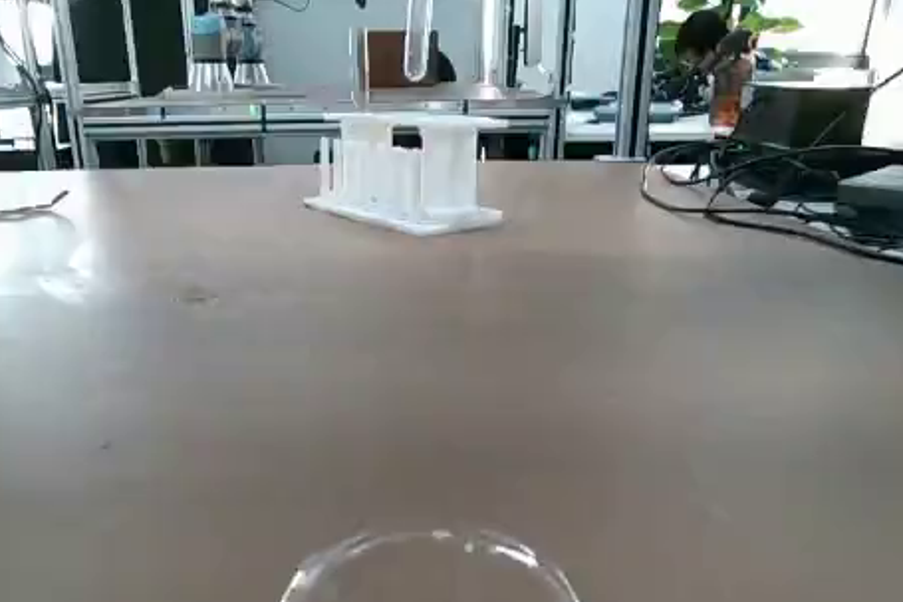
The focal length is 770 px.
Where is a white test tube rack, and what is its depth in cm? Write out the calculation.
Location: (405, 189)
Endpoints: (403, 230), (407, 113)
Apparent span = √((407 - 403)² + (230 - 113)²) = 117 px
Actual span ≈ 11.3 cm
Distance = focal length × actual span / apparent span = 770 × 11.3 / 117 = 74.4 cm
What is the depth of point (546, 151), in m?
1.83
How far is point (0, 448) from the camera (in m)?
0.31
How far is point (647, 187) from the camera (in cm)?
94.2
